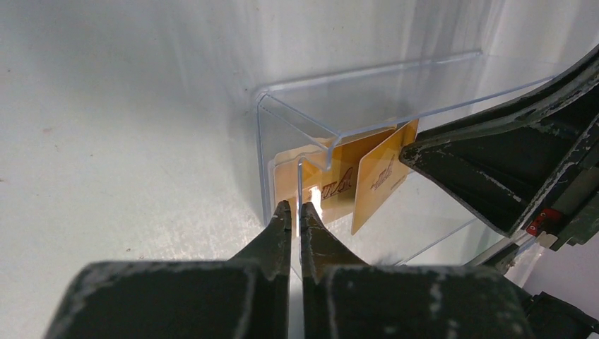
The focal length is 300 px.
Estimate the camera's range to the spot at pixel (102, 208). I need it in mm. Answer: 132 millimeters
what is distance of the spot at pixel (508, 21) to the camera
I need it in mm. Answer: 231 millimeters
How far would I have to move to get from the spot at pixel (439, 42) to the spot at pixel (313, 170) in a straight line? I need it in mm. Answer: 127 millimeters
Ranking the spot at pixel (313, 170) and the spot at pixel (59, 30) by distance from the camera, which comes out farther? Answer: The spot at pixel (313, 170)
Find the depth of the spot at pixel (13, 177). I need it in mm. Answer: 110 millimeters
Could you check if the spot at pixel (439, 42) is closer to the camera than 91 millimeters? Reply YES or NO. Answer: NO
